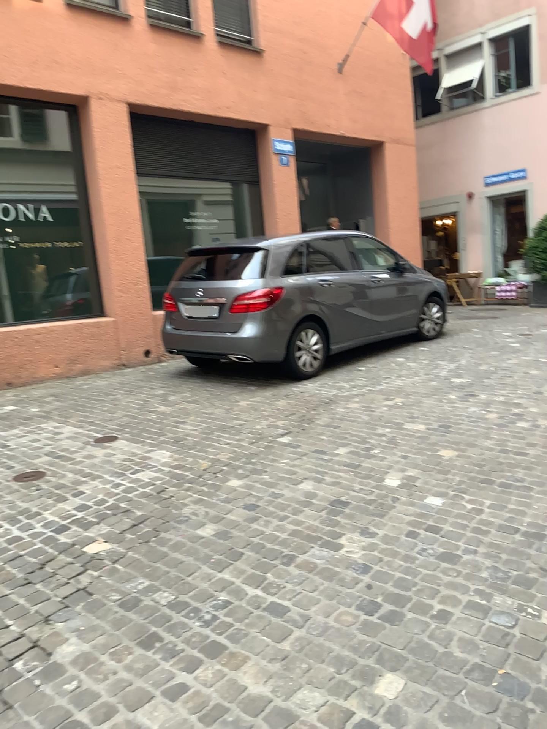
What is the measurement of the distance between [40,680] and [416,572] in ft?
4.92

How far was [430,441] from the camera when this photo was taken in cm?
415

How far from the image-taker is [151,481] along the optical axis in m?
3.72

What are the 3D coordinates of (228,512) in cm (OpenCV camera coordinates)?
(-24, 84, 324)

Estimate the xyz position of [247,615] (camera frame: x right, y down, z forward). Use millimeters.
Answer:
(-95, 1004, 2350)

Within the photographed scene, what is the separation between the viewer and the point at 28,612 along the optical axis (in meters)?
2.45

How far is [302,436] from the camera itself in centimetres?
447

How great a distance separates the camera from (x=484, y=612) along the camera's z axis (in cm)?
227

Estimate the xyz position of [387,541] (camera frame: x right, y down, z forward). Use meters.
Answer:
(0.54, 0.86, 2.84)

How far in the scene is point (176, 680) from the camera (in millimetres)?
2031

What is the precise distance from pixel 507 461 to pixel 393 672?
6.66 feet

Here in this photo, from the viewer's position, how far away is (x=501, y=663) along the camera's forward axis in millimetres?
2010

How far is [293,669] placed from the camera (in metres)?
2.05

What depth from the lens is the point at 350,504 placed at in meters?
3.25

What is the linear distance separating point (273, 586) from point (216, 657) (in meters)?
0.46

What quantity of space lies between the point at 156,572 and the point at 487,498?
68.7 inches
